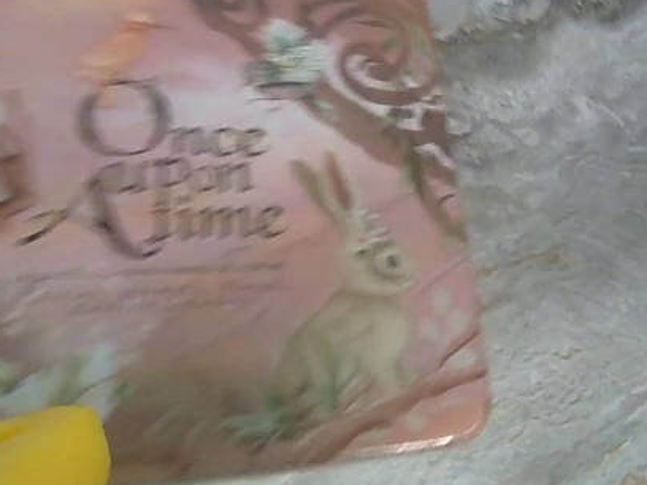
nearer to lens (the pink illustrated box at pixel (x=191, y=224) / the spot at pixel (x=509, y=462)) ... pink illustrated box at pixel (x=191, y=224)
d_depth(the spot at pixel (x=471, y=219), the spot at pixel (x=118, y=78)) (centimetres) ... 11
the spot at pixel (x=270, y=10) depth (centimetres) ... 22
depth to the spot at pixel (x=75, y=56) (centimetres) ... 20
